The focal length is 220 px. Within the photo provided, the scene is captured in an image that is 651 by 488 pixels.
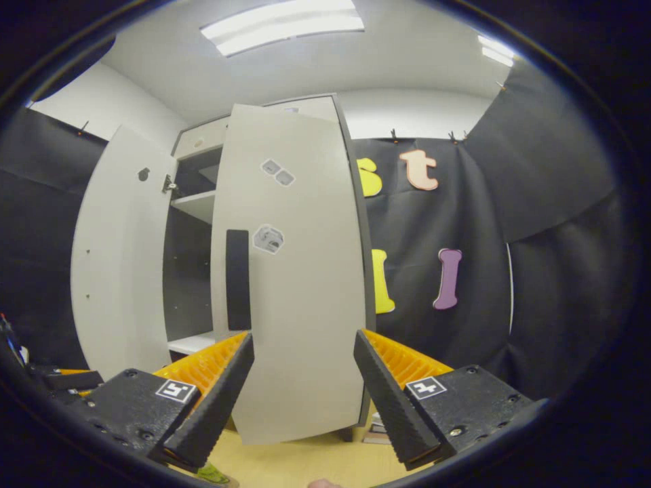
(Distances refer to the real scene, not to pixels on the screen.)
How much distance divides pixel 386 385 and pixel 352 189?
1.266 ft

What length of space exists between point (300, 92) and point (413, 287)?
1881 millimetres

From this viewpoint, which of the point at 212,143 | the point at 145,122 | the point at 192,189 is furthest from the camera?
the point at 145,122

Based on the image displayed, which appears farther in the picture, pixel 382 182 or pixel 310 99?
pixel 382 182

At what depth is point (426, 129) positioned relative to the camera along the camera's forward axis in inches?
40.04

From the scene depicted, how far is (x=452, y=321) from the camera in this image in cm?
77.1

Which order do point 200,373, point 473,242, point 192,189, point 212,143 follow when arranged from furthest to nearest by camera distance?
point 473,242
point 192,189
point 212,143
point 200,373

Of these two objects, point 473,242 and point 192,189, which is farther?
point 473,242

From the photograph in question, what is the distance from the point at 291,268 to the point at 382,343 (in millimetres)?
239

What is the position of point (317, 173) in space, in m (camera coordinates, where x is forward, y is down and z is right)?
(0.395, -0.152, -0.012)

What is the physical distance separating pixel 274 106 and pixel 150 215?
0.494 meters

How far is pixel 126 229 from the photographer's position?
31.8 centimetres

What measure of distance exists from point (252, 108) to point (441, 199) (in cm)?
84.9

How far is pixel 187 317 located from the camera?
0.521 metres

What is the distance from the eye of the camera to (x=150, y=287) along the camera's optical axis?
0.385 m

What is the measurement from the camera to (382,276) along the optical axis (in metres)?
0.839

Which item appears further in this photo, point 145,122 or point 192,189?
point 145,122

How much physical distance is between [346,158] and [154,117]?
1871 millimetres

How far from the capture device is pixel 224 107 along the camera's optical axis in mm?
1470

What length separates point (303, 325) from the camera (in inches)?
12.94

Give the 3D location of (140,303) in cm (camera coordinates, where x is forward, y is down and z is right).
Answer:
(34.3, 15.6, -42.1)

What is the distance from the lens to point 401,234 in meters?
0.857

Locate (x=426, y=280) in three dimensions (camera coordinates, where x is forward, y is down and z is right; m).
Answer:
(0.809, 0.167, 0.420)
